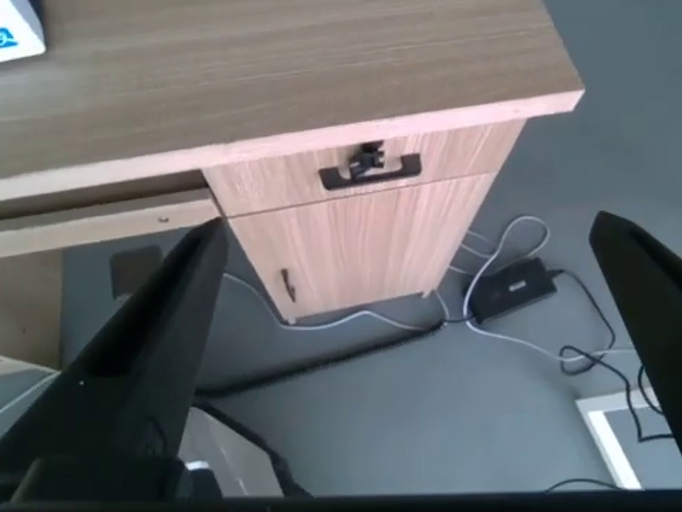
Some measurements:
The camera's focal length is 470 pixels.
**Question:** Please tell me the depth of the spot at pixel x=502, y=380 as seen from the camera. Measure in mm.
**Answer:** 1005 mm

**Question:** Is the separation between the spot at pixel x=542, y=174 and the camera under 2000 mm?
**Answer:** yes

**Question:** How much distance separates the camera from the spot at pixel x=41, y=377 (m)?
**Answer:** 0.965 m

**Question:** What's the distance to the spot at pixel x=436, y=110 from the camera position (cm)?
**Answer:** 40.0 cm

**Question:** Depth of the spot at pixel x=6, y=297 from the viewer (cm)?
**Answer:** 94.8 cm

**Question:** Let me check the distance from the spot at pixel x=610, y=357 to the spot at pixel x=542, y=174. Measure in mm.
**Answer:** 506 mm

